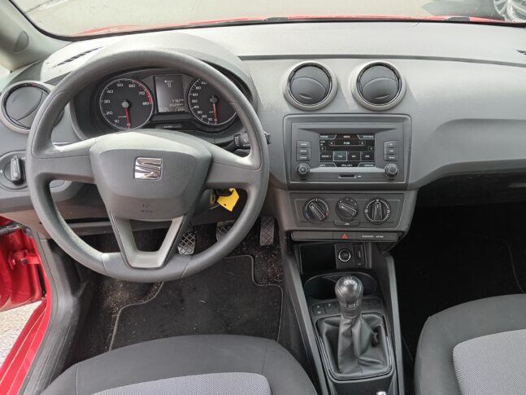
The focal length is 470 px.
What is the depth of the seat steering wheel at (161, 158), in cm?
76.8
